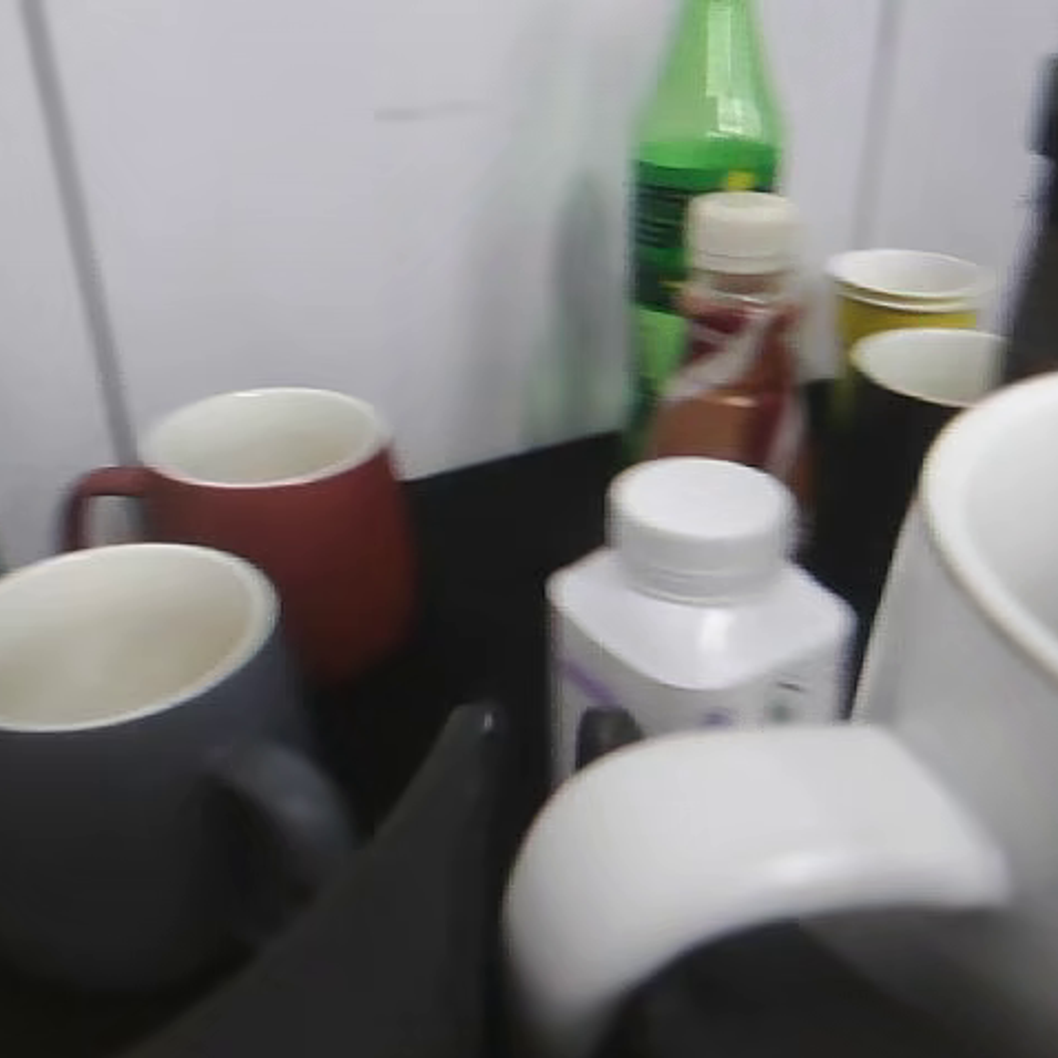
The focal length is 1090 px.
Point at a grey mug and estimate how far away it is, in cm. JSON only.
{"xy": [96, 753], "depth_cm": 23.2}
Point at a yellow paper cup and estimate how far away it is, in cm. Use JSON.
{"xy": [904, 288], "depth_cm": 54.7}
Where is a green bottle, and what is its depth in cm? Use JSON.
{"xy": [707, 156], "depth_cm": 41.7}
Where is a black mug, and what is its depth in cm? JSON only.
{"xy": [915, 399], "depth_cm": 38.4}
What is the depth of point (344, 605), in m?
0.35
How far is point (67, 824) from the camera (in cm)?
23.7
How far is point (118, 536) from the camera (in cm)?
44.0
